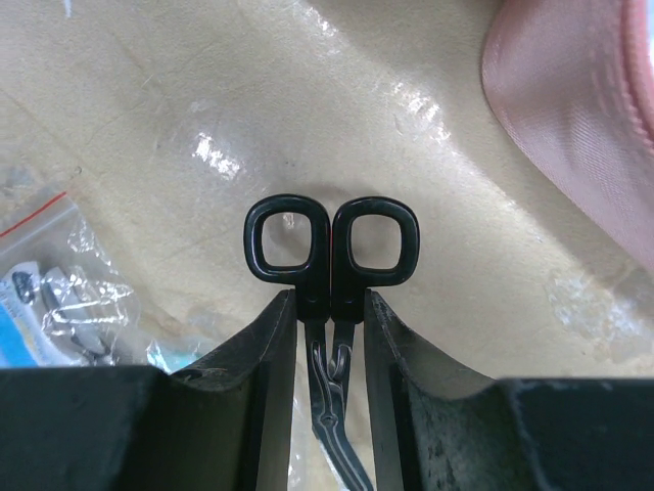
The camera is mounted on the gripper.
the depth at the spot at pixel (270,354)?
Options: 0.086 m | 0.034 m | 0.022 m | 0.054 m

0.086 m

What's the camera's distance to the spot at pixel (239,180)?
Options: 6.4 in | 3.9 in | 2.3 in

6.4 in

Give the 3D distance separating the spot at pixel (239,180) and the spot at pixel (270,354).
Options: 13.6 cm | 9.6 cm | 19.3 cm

9.6 cm

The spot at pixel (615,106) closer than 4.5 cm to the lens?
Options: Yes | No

No

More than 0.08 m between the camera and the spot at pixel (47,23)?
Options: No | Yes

Yes

